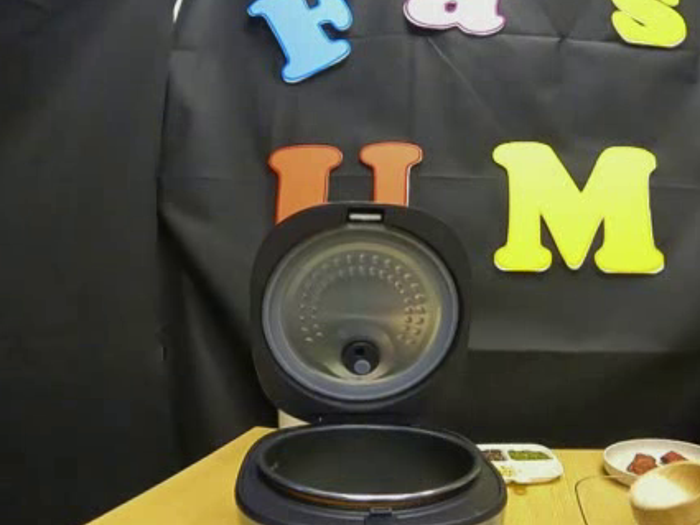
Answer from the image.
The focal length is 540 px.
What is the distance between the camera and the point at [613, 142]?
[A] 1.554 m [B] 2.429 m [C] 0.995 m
[C]
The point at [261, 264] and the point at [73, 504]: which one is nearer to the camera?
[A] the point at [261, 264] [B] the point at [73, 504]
[A]
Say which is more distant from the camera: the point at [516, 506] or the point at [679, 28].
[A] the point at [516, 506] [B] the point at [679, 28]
[B]
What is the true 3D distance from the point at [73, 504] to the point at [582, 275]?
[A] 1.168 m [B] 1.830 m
[A]
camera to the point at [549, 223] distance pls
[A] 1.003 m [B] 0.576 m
[A]
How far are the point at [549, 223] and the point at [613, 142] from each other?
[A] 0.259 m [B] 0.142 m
[A]
